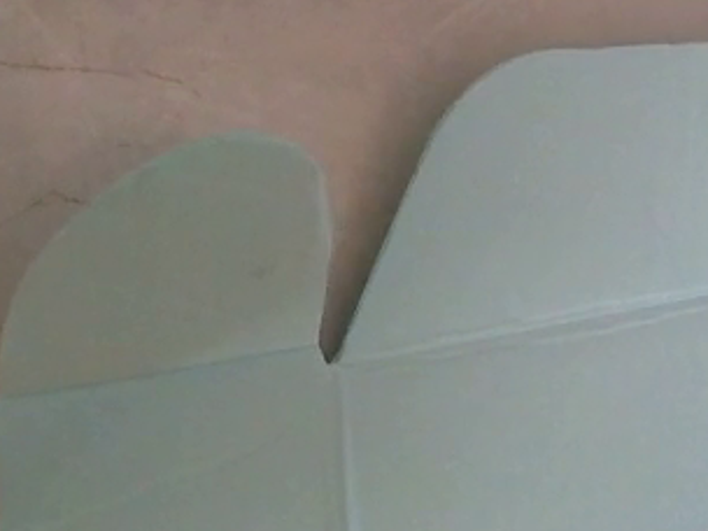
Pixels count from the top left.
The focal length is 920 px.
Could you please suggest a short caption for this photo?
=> Rounded flaps against a cracked backdrop
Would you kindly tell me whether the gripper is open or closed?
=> Can't tell; no gripper is visible
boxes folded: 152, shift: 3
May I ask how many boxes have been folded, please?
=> 152 boxes
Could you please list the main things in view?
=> A pale creased sheet with flaps, a cracked pinkish-brown surface
Tell me the distance from the viewpoint to the spot at pixel (108, 138). Use cm. No need to be exact.
=> 10 cm
Can you tell how far the sheet at (613, 385) is from the camera, in cm? No need to be exact.
=> 14 cm
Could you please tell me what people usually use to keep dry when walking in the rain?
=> An umbrella or a raincoat
